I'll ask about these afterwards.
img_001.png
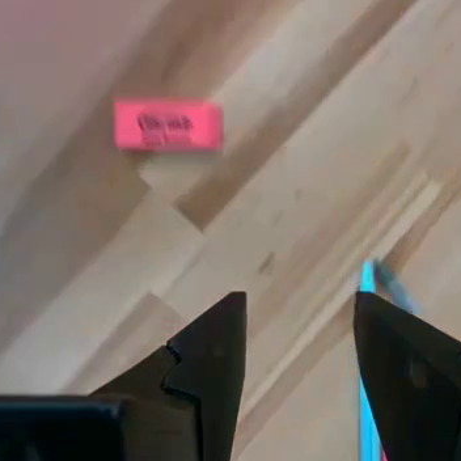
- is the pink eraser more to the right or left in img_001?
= left
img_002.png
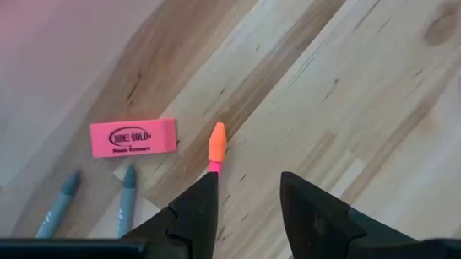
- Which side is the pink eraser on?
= left
